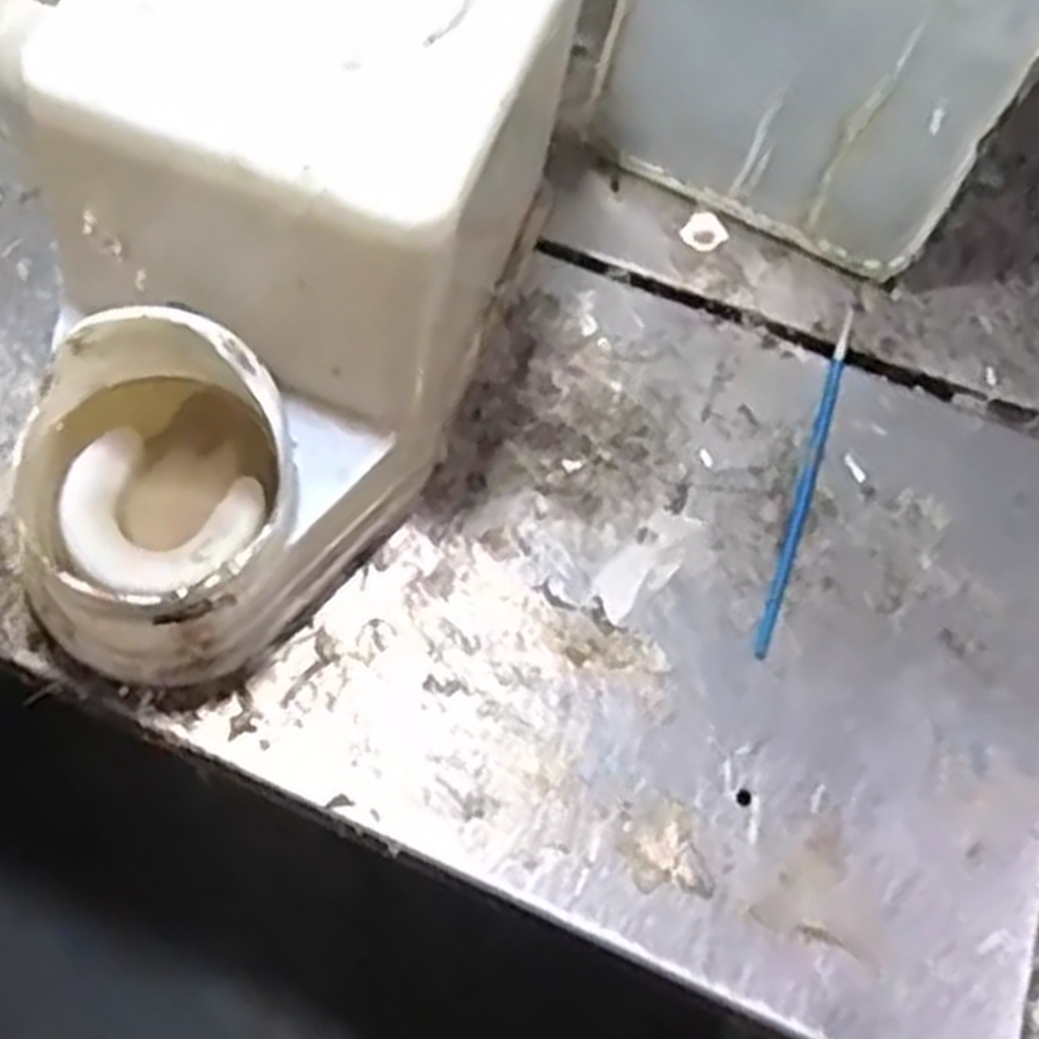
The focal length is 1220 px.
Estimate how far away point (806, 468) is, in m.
0.445
